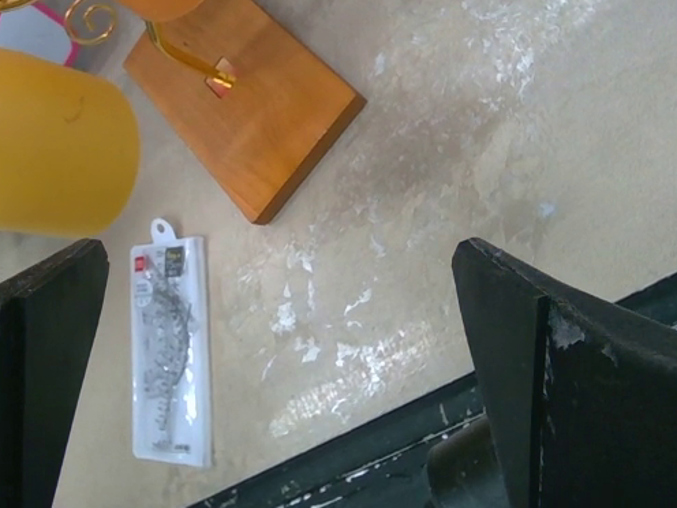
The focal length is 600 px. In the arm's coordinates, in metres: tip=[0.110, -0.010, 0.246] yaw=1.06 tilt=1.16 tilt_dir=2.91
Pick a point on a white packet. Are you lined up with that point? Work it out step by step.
White packet: pixel (167, 262)
Spot straight below the gripper: (507, 278)
Error right in the picture ≈ -0.272 m
Error up in the picture ≈ 0.019 m
Picture right, in the arm's axes = (cos(yaw), sin(yaw)) = (cos(1.06), sin(1.06)) = (0.489, 0.872)
Picture up, in the arm's axes = (-sin(yaw), cos(yaw)) = (-0.872, 0.489)
Move = error right × picture right + error up × picture up = -0.272 × (0.489, 0.872) + 0.019 × (-0.872, 0.489) = (-0.150, -0.228) m
Target = tip + move = (0.110, -0.010) + (-0.150, -0.228) = (-0.040, -0.238) m
Distance to move = √((-0.150)² + (-0.228)²) = 0.273 m
Lined up (within 0.02 m)? 0.273 ≥ 0.02, so no
